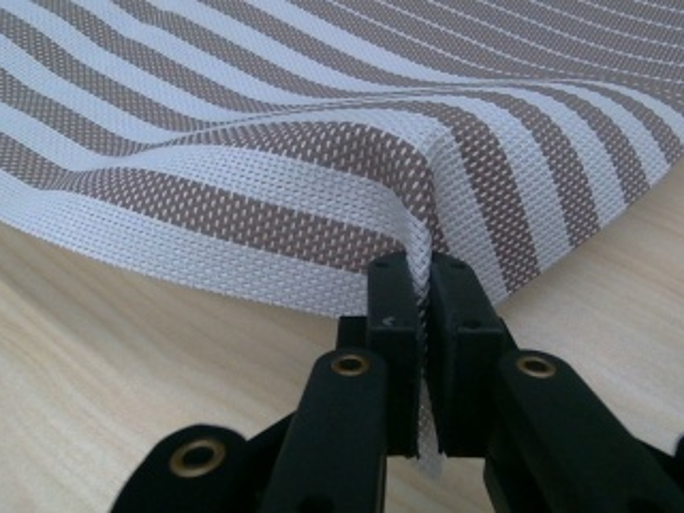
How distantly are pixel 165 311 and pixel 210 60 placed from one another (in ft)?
0.371

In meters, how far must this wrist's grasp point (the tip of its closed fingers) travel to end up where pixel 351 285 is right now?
0.020

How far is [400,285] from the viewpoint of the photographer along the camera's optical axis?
90mm

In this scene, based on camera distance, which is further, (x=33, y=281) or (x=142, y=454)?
(x=33, y=281)

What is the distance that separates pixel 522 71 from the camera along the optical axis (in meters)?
0.194

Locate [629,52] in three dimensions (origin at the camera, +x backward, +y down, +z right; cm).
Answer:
(-19.9, -9.1, 12.8)

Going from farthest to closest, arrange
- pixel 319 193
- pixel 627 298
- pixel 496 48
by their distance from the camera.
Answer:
pixel 496 48 > pixel 627 298 > pixel 319 193

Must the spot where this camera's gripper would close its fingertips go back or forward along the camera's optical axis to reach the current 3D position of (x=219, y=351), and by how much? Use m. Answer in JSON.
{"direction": "forward", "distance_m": 0.039}

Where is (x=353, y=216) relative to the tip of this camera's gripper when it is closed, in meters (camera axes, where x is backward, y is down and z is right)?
(-0.011, -0.017, -0.012)

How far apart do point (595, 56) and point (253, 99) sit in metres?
0.150

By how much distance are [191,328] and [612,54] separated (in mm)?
208

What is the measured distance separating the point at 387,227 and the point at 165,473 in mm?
81

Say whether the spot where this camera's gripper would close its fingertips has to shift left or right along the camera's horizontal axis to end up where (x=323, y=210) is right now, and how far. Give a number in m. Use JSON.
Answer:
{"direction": "left", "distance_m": 0.020}

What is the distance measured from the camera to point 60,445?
0.142m

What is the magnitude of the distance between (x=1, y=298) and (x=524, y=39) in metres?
0.231

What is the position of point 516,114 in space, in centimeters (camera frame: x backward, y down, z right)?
(-12.8, -4.0, 4.9)

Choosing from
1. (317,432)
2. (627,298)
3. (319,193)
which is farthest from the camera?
(627,298)

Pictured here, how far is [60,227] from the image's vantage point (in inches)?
5.39

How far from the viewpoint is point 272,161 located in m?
0.120

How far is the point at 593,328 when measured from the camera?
146 millimetres

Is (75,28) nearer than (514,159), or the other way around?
(514,159)

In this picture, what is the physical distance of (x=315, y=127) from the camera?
0.119 m

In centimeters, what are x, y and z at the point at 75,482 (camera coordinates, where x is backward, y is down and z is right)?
(-13.7, 6.5, -7.6)

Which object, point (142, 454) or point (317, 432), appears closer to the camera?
point (317, 432)

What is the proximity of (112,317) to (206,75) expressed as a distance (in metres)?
0.108

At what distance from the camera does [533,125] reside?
0.127 meters

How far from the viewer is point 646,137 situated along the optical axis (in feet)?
0.502
